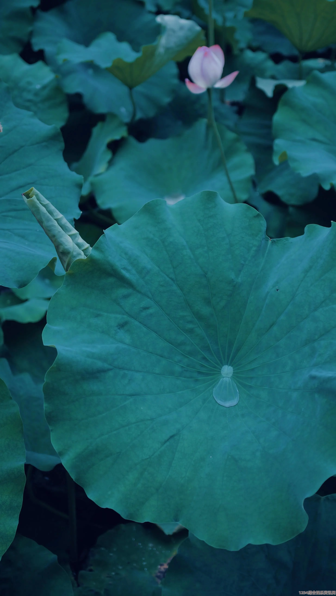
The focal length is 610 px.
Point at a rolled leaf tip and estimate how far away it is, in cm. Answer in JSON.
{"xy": [57, 229], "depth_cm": 87.5}
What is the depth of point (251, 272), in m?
0.89
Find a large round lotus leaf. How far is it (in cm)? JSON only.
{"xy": [174, 170], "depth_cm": 139.1}
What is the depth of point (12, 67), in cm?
134.4
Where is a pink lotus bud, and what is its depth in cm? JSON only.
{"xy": [208, 70], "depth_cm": 114.6}
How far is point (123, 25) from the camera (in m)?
1.54
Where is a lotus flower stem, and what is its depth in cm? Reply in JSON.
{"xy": [219, 142], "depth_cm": 119.8}
